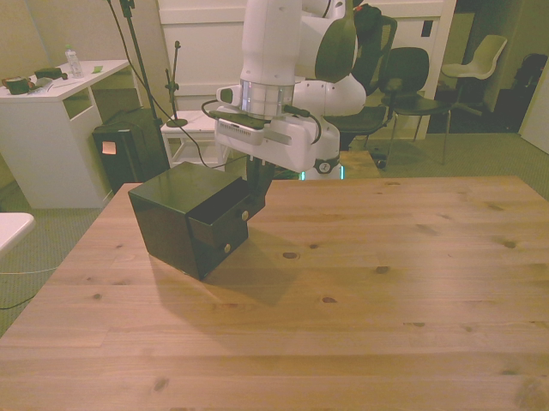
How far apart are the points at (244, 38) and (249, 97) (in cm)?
8.1
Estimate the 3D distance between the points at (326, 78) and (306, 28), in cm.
8.2
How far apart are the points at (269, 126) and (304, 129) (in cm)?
6.3
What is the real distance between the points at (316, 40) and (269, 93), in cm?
12.3
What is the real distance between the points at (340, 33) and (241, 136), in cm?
22.6
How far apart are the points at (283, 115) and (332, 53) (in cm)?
12.4
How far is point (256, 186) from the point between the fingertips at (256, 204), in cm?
4.4
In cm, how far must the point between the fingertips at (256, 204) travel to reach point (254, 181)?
4.9
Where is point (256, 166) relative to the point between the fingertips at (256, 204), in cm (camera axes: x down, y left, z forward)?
-6.6, -0.1, -4.3
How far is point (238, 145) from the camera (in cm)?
59.0
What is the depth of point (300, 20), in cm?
48.0
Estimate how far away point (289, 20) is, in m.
0.462
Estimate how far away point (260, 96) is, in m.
0.502
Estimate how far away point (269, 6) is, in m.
0.451
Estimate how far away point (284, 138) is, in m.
0.529
